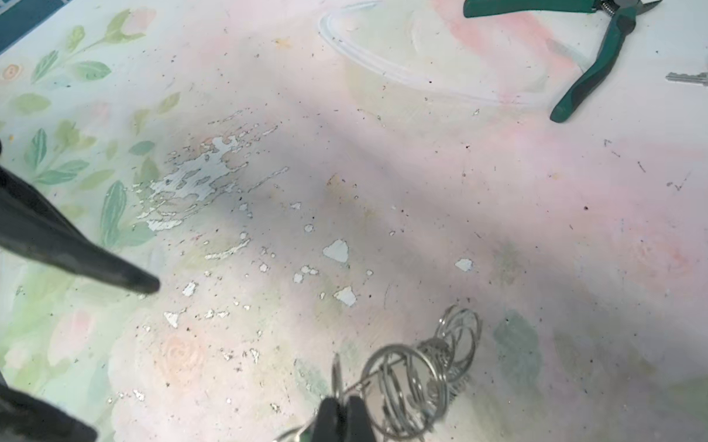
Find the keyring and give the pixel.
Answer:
(410, 380)

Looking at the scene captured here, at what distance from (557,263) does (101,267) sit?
30.6cm

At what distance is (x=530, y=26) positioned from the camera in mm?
393

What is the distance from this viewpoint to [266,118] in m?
0.384

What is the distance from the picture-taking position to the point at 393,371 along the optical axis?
0.292m

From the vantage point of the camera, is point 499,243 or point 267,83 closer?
point 499,243

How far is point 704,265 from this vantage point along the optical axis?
30.1cm

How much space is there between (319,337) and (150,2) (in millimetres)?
436

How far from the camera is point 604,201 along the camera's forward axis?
0.324 m

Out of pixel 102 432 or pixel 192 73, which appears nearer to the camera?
pixel 102 432

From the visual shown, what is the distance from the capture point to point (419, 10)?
41.6 cm

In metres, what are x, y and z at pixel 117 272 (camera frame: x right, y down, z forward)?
(-0.057, 0.012, 0.093)

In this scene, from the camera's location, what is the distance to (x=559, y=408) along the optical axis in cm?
27.7

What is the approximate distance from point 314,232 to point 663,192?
0.280 meters

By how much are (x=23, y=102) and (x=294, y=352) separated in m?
0.413

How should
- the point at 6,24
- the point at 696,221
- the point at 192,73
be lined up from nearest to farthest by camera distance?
the point at 696,221 < the point at 192,73 < the point at 6,24

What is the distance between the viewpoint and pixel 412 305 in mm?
308

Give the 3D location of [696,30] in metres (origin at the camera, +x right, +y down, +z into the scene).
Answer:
(0.319, -0.169, 0.374)
